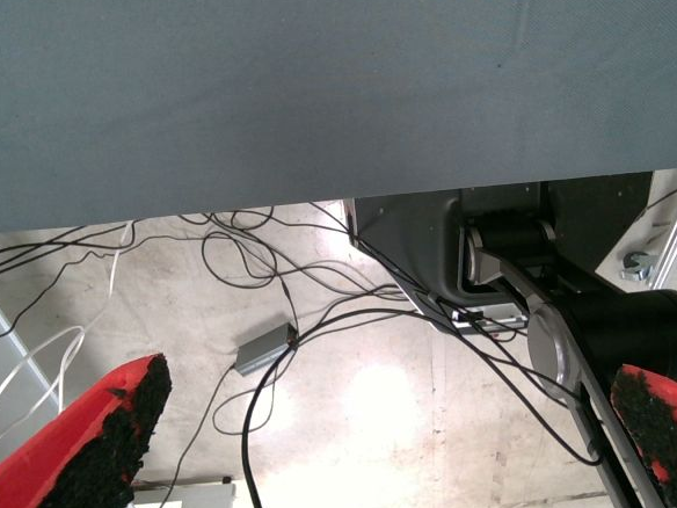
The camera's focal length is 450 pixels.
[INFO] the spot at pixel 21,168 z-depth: 26.0 cm
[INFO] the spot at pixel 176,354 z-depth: 175.4 cm
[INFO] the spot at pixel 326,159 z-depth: 26.3 cm
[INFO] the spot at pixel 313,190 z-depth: 27.4 cm
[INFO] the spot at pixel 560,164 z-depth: 26.8 cm
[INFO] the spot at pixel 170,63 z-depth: 23.4 cm
